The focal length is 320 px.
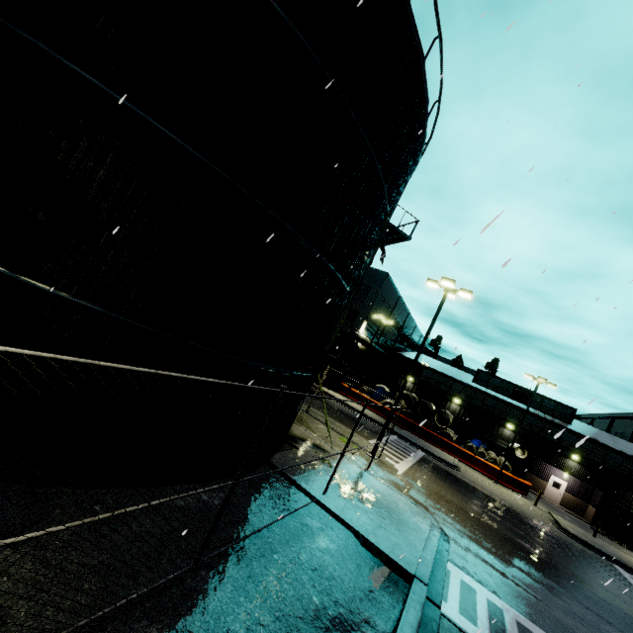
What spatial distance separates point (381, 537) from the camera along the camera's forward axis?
334 inches

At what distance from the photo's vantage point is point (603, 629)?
10.2 meters

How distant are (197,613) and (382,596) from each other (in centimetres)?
457

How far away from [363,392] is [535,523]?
23.5m

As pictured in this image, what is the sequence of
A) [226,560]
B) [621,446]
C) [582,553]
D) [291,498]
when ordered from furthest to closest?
[621,446] → [582,553] → [291,498] → [226,560]

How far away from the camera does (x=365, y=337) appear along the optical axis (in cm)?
3553

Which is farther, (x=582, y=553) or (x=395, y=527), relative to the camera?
(x=582, y=553)

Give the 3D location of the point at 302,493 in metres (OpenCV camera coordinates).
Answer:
(-0.41, 5.08, 9.11)

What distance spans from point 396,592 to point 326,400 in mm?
21217

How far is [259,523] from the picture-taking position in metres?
6.85

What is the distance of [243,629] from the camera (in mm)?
4434

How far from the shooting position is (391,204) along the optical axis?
428 inches

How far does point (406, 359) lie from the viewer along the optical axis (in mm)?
42781

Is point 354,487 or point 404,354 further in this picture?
point 404,354

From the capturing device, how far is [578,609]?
35.2ft

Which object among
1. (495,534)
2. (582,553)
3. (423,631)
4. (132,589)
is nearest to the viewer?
(132,589)

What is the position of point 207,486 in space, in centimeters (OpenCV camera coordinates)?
(-251, 389, 726)

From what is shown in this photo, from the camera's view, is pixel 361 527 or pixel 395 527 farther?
pixel 395 527

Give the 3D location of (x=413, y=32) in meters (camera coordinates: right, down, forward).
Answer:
(2.46, -7.17, 7.98)

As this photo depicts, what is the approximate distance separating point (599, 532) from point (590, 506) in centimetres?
526

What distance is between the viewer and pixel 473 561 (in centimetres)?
1047

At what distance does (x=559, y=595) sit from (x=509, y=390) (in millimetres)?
32496

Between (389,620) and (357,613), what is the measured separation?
802 millimetres
